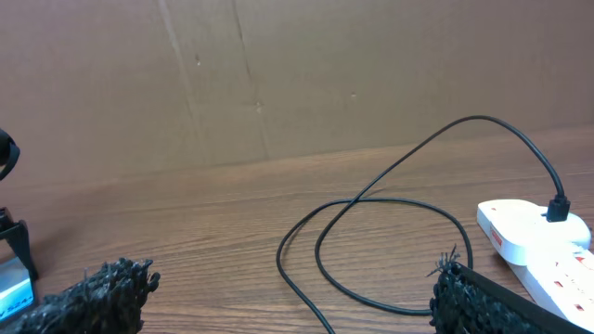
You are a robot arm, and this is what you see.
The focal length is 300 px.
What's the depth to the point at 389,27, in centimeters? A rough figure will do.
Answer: 52 centimeters from the camera.
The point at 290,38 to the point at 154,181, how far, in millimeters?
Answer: Roughly 431 millimeters in a straight line.
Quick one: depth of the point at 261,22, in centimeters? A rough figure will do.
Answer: Somewhere near 55 centimeters.
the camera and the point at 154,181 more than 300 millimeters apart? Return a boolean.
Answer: true
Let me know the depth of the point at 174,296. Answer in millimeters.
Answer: Roughly 354 millimeters.
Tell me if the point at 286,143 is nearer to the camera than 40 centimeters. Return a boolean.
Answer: false
